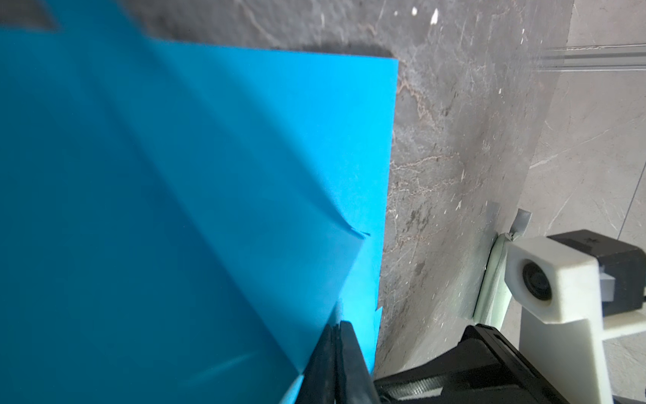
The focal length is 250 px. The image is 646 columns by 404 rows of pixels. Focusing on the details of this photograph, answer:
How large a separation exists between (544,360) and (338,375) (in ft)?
0.47

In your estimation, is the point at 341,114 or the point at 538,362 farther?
the point at 538,362

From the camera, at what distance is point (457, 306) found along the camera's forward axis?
30.5cm

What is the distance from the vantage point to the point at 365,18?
6.8 cm

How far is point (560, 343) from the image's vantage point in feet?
0.42

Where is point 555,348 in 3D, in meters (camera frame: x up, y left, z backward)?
(-0.073, -0.124, -0.132)

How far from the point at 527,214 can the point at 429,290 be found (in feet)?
1.15

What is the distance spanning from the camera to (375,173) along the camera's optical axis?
89mm

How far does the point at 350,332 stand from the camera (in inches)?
3.53

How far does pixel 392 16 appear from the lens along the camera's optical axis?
0.248 feet

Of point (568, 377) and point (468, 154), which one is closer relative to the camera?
point (568, 377)

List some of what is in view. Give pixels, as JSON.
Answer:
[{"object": "paper", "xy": [168, 215]}]

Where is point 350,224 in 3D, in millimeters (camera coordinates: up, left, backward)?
(-7, -10, -86)

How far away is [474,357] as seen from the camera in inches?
5.93

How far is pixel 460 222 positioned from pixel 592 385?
112 millimetres

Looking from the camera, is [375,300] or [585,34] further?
[585,34]

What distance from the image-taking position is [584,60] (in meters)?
0.52

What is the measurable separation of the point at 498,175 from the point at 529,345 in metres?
0.19
